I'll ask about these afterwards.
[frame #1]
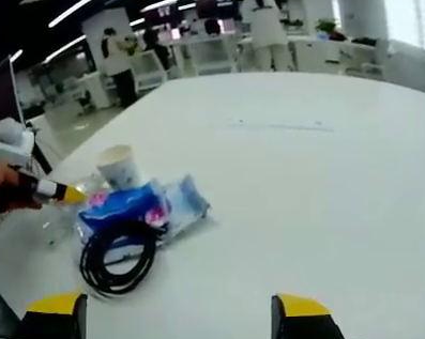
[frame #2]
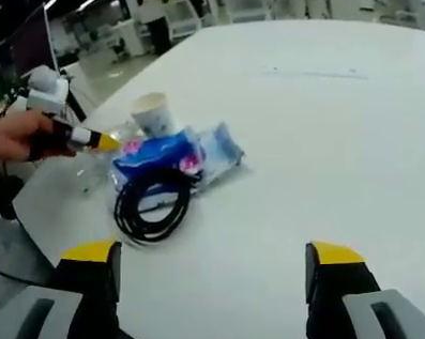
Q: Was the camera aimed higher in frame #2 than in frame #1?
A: No
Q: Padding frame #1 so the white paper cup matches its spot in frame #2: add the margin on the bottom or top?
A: Bottom
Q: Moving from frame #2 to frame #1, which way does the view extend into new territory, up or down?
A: Up
